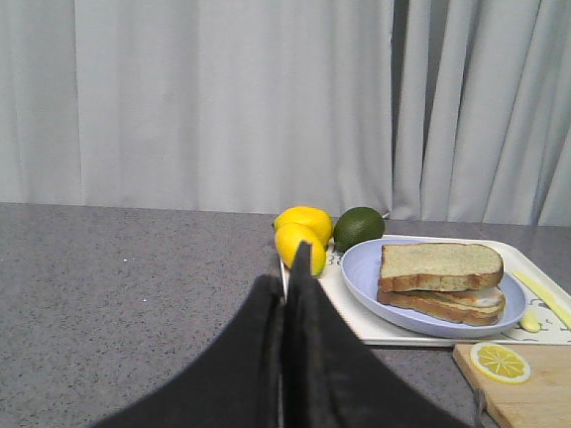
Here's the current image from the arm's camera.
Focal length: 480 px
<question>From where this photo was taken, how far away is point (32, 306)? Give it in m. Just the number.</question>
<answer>0.544</answer>
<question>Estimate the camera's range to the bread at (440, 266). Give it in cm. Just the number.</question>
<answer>57.9</answer>
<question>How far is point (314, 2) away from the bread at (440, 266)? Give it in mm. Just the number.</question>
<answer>428</answer>
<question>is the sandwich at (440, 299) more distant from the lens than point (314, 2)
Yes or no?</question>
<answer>No.</answer>
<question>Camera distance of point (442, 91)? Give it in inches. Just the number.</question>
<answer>31.1</answer>
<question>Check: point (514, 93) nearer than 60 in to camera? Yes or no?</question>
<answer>Yes.</answer>
